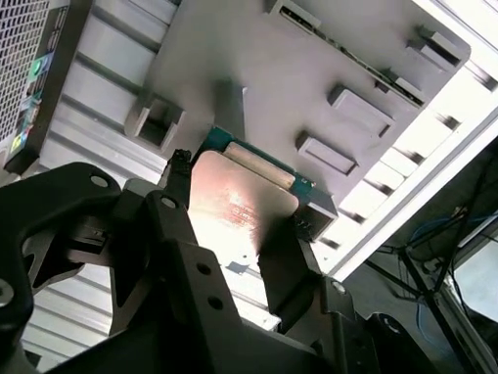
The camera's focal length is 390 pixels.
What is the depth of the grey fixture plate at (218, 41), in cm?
32.9
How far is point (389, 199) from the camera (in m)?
0.389
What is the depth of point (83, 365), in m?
0.062
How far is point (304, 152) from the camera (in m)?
0.344
